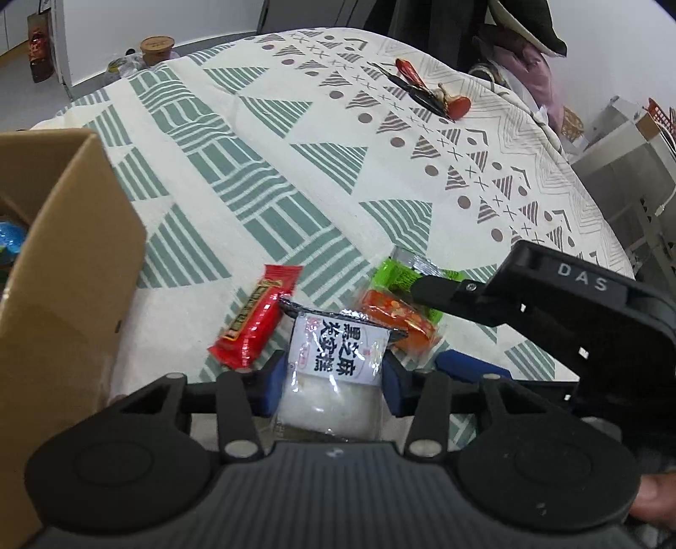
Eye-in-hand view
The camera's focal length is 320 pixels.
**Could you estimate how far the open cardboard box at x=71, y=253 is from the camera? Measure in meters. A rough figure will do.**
0.08

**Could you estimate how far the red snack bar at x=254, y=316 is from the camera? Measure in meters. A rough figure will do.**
0.16

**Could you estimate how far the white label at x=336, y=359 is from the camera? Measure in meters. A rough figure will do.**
0.13

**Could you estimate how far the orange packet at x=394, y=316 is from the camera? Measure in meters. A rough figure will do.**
0.18

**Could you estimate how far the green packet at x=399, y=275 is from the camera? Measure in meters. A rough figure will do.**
0.20

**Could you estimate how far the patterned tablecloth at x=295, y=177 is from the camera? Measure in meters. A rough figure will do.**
0.23

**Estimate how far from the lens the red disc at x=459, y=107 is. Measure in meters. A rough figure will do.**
0.35

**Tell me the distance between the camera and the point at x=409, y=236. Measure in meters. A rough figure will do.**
0.23

